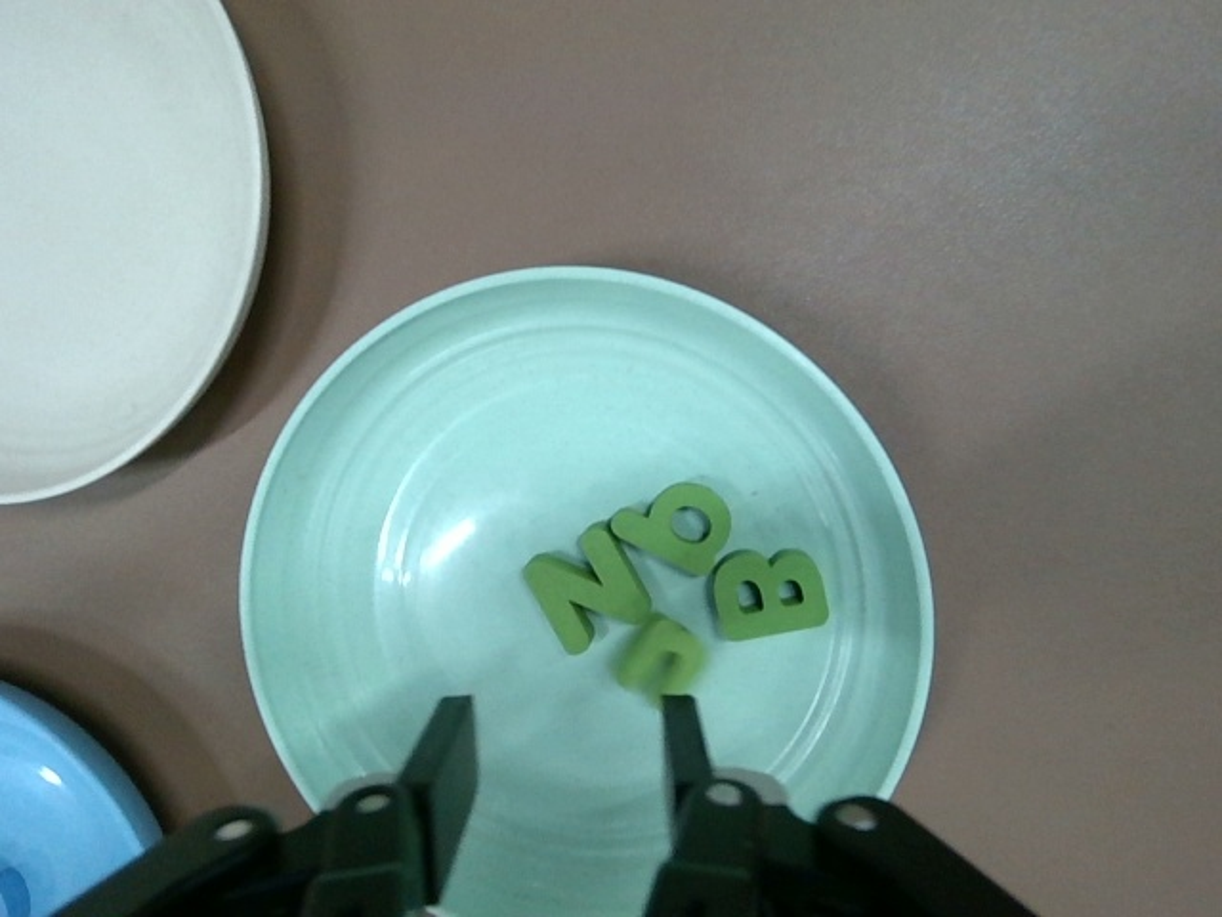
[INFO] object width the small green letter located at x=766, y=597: 31 millimeters
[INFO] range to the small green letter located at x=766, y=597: 211 millimeters
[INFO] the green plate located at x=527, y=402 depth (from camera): 223 millimeters
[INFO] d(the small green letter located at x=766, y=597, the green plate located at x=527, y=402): 90 millimeters
